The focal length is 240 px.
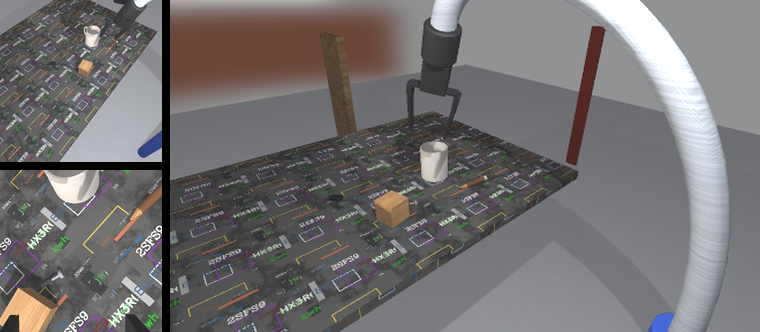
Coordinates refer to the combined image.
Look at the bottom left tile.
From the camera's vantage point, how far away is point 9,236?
40.5 cm

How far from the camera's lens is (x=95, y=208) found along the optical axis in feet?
1.30

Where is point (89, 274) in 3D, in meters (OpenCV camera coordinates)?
(0.012, 0.037, 0.382)

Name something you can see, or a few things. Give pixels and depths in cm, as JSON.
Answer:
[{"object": "marker", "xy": [154, 197], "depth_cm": 37.5}, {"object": "block", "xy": [30, 313], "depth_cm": 32.6}, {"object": "bolt", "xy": [53, 278], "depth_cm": 37.7}]

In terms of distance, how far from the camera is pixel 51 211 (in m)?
0.40

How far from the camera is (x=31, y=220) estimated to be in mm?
405

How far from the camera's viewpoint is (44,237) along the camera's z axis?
0.40m

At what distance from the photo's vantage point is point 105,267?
38.1 cm

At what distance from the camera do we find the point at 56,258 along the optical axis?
1.283 ft

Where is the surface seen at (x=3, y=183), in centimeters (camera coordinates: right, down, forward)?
(-14.4, -12.6, 42.1)

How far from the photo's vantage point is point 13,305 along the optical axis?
330mm
